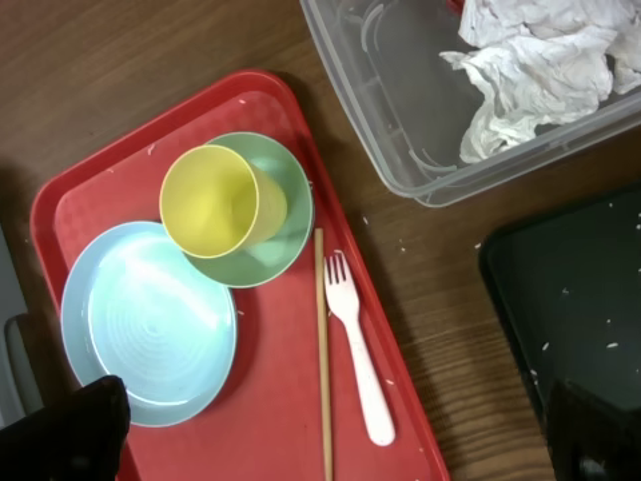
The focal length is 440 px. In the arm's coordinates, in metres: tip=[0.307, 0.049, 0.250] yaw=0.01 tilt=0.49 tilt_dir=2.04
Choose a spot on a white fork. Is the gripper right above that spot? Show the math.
White fork: pixel (343, 301)
Where the gripper would land: (411, 286)
Offset right in the image: about -0.054 m
Offset up in the image: about -0.012 m
Image right, in the arm's axes = (cos(yaw), sin(yaw)) = (cos(0.01), sin(0.01)) = (1.000, 0.010)
Image up, in the arm's axes = (-sin(yaw), cos(yaw)) = (-0.010, 1.000)
Move = offset right * image right + offset up * image up = -0.054 * (1.000, 0.010) + (-0.012) * (-0.010, 1.000) = (-0.054, -0.013) m
Target = tip + move = (0.307, 0.049) + (-0.054, -0.013) = (0.253, 0.036) m
Length of the move = sqrt((-0.054)^2 + (-0.013)^2) = 0.056 m
Lined up (within 0.02 m)? 0.056 >= 0.02, so no
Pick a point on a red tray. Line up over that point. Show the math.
Red tray: pixel (251, 440)
Where the gripper would land: (411, 286)
Offset right in the image: about -0.139 m
Offset up in the image: about -0.142 m
Image right, in the arm's axes = (cos(yaw), sin(yaw)) = (cos(0.01), sin(0.01)) = (1.000, 0.010)
Image up, in the arm's axes = (-sin(yaw), cos(yaw)) = (-0.010, 1.000)
Move = offset right * image right + offset up * image up = -0.139 * (1.000, 0.010) + (-0.142) * (-0.010, 1.000) = (-0.138, -0.143) m
Target = tip + move = (0.307, 0.049) + (-0.138, -0.143) = (0.169, -0.094) m
Length of the move = sqrt((-0.138)^2 + (-0.143)^2) = 0.199 m
Lined up already (within 0.02 m)? 0.199 >= 0.02, so no
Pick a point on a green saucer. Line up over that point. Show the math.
Green saucer: pixel (254, 265)
Where the gripper would land: (411, 286)
Offset right in the image: about -0.120 m
Offset up in the image: about 0.016 m
Image right, in the arm's axes = (cos(yaw), sin(yaw)) = (cos(0.01), sin(0.01)) = (1.000, 0.010)
Image up, in the arm's axes = (-sin(yaw), cos(yaw)) = (-0.010, 1.000)
Move = offset right * image right + offset up * image up = -0.120 * (1.000, 0.010) + 0.016 * (-0.010, 1.000) = (-0.120, 0.015) m
Target = tip + move = (0.307, 0.049) + (-0.120, 0.015) = (0.187, 0.064) m
Length of the move = sqrt((-0.120)^2 + 0.015^2) = 0.121 m
Lined up already (within 0.02 m)? 0.121 >= 0.02, so no
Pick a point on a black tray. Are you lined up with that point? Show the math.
Black tray: pixel (560, 261)
Where the gripper would land: (411, 286)
Offset right in the image: about 0.109 m
Offset up in the image: about 0.022 m
Image right, in the arm's axes = (cos(yaw), sin(yaw)) = (cos(0.01), sin(0.01)) = (1.000, 0.010)
Image up, in the arm's axes = (-sin(yaw), cos(yaw)) = (-0.010, 1.000)
Move = offset right * image right + offset up * image up = 0.109 * (1.000, 0.010) + 0.022 * (-0.010, 1.000) = (0.109, 0.023) m
Target = tip + move = (0.307, 0.049) + (0.109, 0.023) = (0.416, 0.072) m
Length of the move = sqrt(0.109^2 + 0.023^2) = 0.111 m
Lined up (within 0.02 m)? 0.111 >= 0.02, so no
